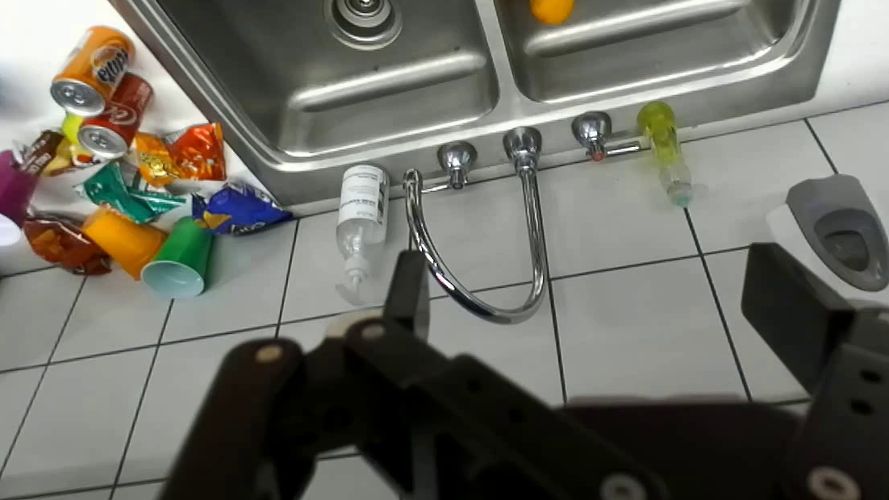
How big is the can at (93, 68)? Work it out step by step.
Real size ≈ 11.6 cm
Opposite edges: (68, 111), (116, 30)
Apparent size = √((116 - 68)² + (111 - 30)²) = 94 px
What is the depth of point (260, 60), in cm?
88.1
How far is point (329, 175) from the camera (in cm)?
91.9
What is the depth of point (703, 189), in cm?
83.9
